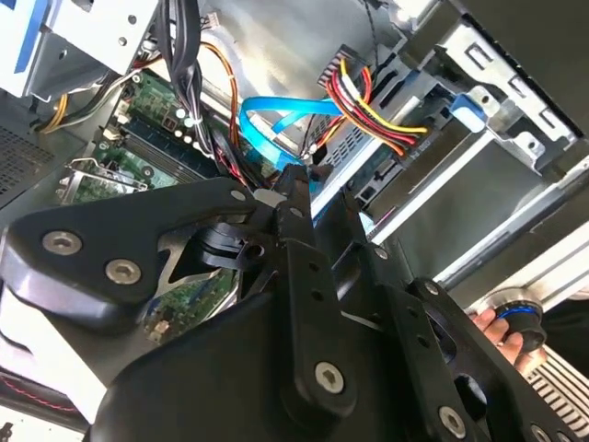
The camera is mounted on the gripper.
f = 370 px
Please report the distance between the lens and the point at 137,294. I need it in centimetres.
Answer: 6.5
Please report the distance between the lens and the point at 187,227. I need it in centimetres.
Answer: 9.1
Please report the distance between the lens and the point at 36,305. I need it in centimetres.
Answer: 6.4
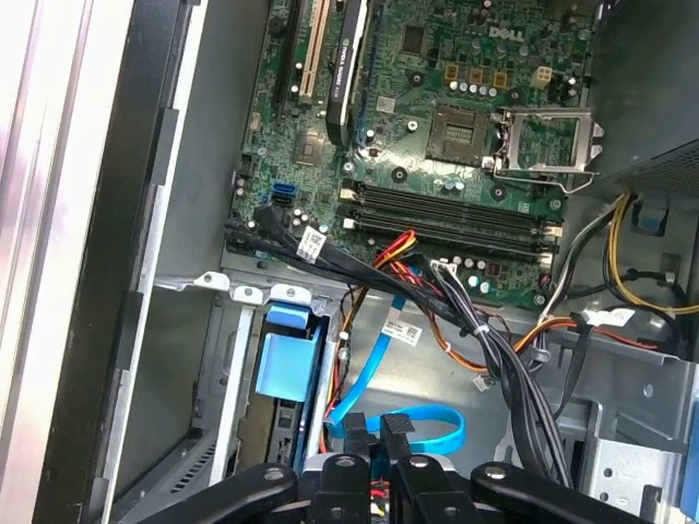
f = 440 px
Please report the distance between the lens and the point at 565,383. I need it in centimetres.
Answer: 24.6
Please report the distance between the lens and the point at 204,34. I need it in centimetres.
Answer: 22.4
Please report the distance between the lens and the point at 59,56. I need it in centimetres.
Answer: 35.1
